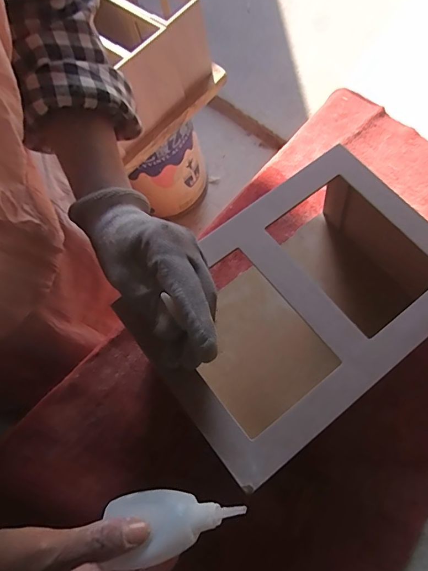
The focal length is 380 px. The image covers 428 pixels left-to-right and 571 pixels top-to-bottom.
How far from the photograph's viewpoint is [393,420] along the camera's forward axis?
367mm

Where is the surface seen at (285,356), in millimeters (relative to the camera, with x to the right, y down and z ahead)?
(82, 81, 416)

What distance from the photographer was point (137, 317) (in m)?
0.314

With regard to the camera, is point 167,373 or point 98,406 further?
point 98,406

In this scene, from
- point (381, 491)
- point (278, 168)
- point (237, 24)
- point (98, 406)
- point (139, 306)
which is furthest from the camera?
point (237, 24)

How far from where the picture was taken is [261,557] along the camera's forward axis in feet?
1.124

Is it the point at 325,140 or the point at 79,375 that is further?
the point at 325,140

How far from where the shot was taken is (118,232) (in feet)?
1.006

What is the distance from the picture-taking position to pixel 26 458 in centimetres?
42.7

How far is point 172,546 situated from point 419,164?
20.66 inches

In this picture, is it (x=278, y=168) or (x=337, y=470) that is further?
(x=278, y=168)

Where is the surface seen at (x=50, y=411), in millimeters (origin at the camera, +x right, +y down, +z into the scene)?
(-173, 140, 442)

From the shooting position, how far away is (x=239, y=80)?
5.825 ft

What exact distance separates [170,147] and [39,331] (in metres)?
0.859

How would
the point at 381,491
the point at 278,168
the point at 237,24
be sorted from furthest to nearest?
the point at 237,24 → the point at 278,168 → the point at 381,491

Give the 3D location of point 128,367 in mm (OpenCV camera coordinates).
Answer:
(-93, 96, 451)

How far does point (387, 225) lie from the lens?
0.349 metres

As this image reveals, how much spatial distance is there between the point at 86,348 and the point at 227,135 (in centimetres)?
123.5

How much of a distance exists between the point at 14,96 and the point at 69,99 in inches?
2.14

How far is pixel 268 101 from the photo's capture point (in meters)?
1.670

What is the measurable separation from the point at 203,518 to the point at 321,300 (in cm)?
18.8

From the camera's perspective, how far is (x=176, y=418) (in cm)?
41.4

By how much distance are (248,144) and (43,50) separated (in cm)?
134.6
